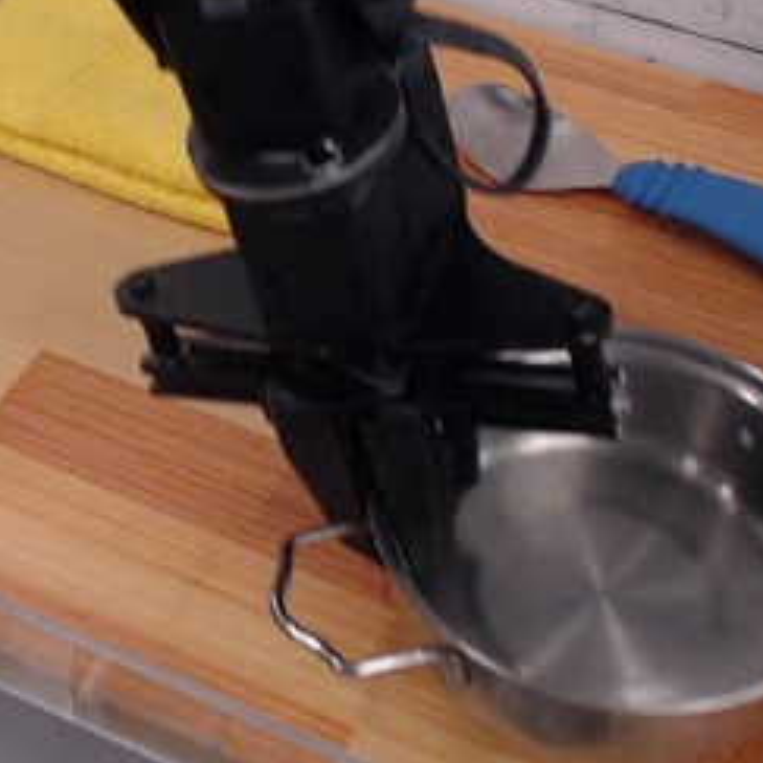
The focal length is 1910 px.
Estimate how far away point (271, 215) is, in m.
0.347
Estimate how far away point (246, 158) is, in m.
0.338
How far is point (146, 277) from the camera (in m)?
0.393
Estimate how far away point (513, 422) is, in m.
0.374
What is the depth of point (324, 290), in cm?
35.6
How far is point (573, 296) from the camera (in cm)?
35.8
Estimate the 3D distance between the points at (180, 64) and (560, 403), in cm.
10.0
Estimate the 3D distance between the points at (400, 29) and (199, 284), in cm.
8.0
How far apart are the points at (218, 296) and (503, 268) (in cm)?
5.8
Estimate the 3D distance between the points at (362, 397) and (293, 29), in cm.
9.6
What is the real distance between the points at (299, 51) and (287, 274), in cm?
5.4
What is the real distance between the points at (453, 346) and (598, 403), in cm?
3.0
